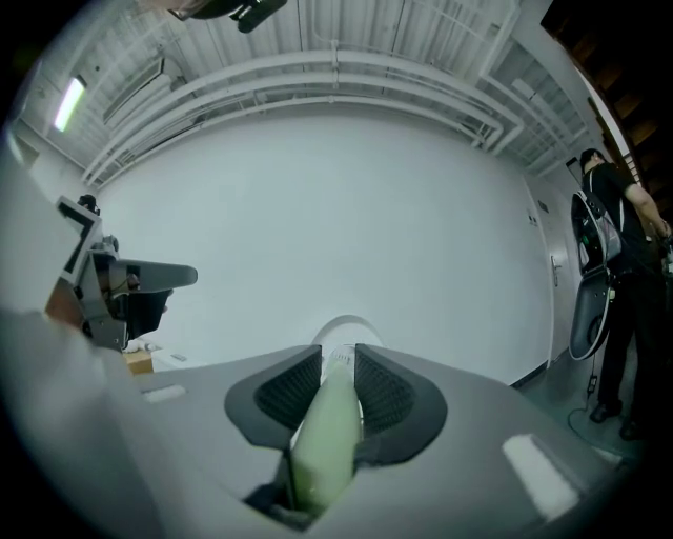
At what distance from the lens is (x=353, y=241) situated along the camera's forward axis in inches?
31.41

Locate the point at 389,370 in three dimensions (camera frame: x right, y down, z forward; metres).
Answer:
(0.024, 0.051, 0.068)

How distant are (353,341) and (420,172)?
112.3 cm

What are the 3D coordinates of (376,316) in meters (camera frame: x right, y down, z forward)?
(0.178, 0.239, 0.724)

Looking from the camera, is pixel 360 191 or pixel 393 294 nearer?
pixel 393 294

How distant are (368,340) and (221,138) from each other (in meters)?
1.853

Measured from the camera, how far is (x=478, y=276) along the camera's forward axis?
796mm

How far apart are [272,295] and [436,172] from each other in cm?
133.2

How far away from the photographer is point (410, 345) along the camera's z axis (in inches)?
27.55

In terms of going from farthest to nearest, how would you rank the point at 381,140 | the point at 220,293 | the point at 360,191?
the point at 381,140
the point at 360,191
the point at 220,293

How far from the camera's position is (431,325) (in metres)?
0.724

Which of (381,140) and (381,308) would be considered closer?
(381,308)

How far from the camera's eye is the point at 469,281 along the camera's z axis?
2.577 feet

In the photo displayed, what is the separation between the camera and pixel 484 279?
795 millimetres

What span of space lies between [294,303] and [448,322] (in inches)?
31.86

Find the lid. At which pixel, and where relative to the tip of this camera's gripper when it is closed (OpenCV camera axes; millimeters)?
[342, 326], offset (19, 213, 560)

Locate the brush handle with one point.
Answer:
(321,446)

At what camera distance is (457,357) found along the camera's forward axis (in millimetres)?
692

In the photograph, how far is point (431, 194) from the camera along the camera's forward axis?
0.892m
